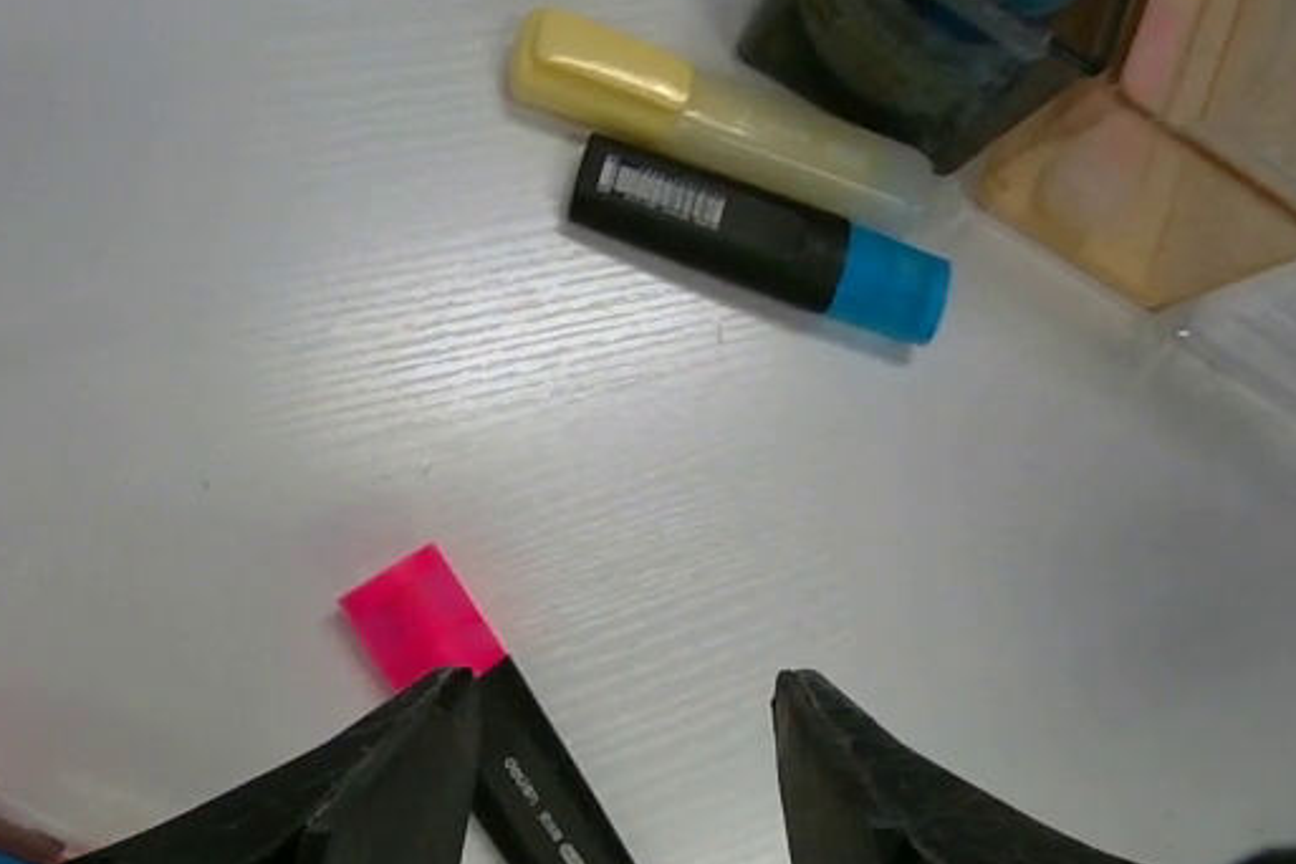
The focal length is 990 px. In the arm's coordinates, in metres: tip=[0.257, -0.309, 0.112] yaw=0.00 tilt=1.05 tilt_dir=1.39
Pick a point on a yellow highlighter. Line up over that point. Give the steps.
Yellow highlighter: pixel (706, 117)
Spot straight below the gripper: (531, 696)
Gap right in the picture ~ 0.042 m
Gap up in the picture ~ 0.147 m
Picture right, in the arm's axes = (cos(yaw), sin(yaw)) = (cos(0.00), sin(0.00)) = (1.000, 0.000)
Picture up, in the arm's axes = (-sin(yaw), cos(yaw)) = (0.000, 1.000)
Move = gap right * picture right + gap up * picture up = 0.042 * (1.000, 0.000) + 0.147 * (0.000, 1.000) = (0.042, 0.147) m
New position = tip + move = (0.257, -0.309) + (0.042, 0.147) = (0.299, -0.162) m
Distance to move = sqrt(0.042**2 + 0.147**2) = 0.153 m
Lined up already (within 0.02 m)? 0.153 >= 0.02, so no
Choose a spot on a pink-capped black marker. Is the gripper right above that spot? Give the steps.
Pink-capped black marker: pixel (509, 764)
Spot straight below the gripper: (531, 696)
Gap right in the picture ~ -0.005 m
Gap up in the picture ~ -0.016 m
Picture right, in the arm's axes = (cos(yaw), sin(yaw)) = (cos(0.00), sin(0.00)) = (1.000, 0.000)
Picture up, in the arm's axes = (-sin(yaw), cos(yaw)) = (0.000, 1.000)
Move = gap right * picture right + gap up * picture up = -0.005 * (1.000, 0.000) + (-0.016) * (0.000, 1.000) = (-0.005, -0.016) m
New position = tip + move = (0.257, -0.309) + (-0.005, -0.016) = (0.252, -0.325) m
Distance to move = sqrt((-0.005)**2 + (-0.016)**2) = 0.017 m
Lined up (within 0.02 m)? 0.017 < 0.02, so yes
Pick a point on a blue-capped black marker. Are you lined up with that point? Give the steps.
Blue-capped black marker: pixel (756, 236)
Spot straight below the gripper: (531, 696)
Gap right in the picture ~ 0.055 m
Gap up in the picture ~ 0.116 m
Picture right, in the arm's axes = (cos(yaw), sin(yaw)) = (cos(0.00), sin(0.00)) = (1.000, 0.000)
Picture up, in the arm's axes = (-sin(yaw), cos(yaw)) = (0.000, 1.000)
Move = gap right * picture right + gap up * picture up = 0.055 * (1.000, 0.000) + 0.116 * (0.000, 1.000) = (0.055, 0.116) m
New position = tip + move = (0.257, -0.309) + (0.055, 0.116) = (0.312, -0.193) m
Distance to move = sqrt(0.055**2 + 0.116**2) = 0.128 m
Lined up (within 0.02 m)? 0.128 >= 0.02, so no
